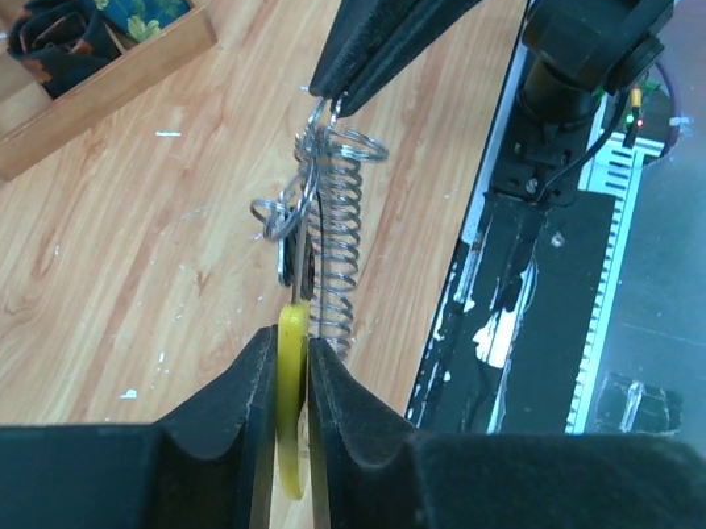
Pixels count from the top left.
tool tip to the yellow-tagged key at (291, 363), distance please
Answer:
That's about 0.022 m.
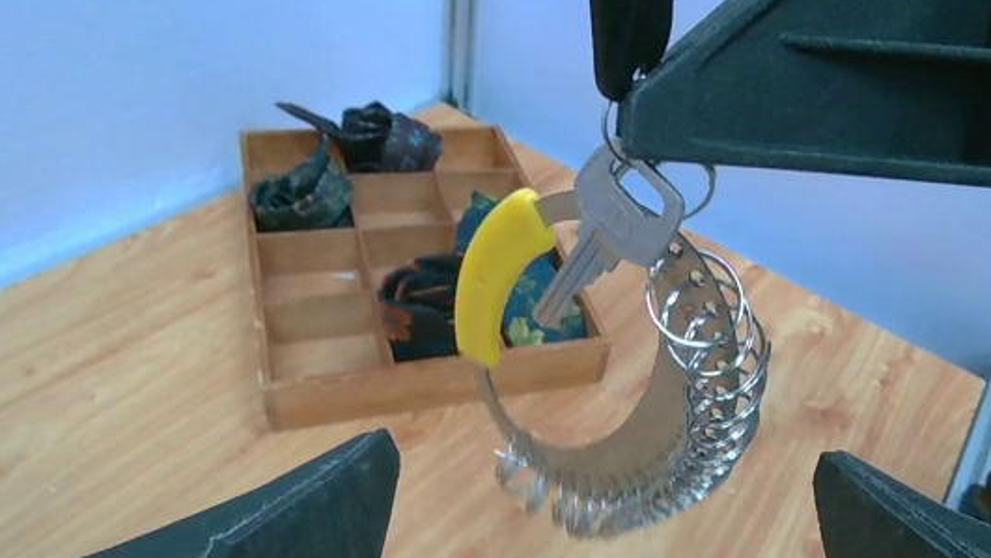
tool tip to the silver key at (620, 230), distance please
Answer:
That's about 0.047 m.
